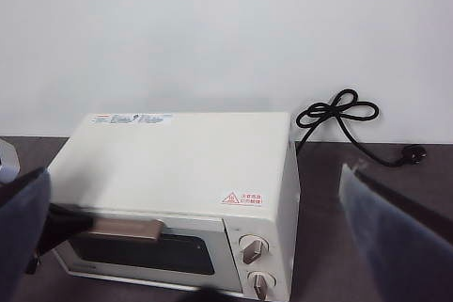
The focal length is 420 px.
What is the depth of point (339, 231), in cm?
68.8
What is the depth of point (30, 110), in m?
1.00
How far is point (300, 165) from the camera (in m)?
0.83
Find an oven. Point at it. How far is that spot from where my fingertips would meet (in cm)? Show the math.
Where the fingertips would meet: at (200, 178), depth ≈ 13.4 cm
Oven: at (176, 154), depth ≈ 60.9 cm
Ahead = object depth − fingertip depth = 60.9 − 13.4 = 47.5 cm
Right of the fingertips ≈ -3.6 cm
Down from the fingertips ≈ 5.8 cm
Total distance = √(ahead² + right² + down²) = √(47.5² + (-3.6)² + 5.8²) = 48.0 cm
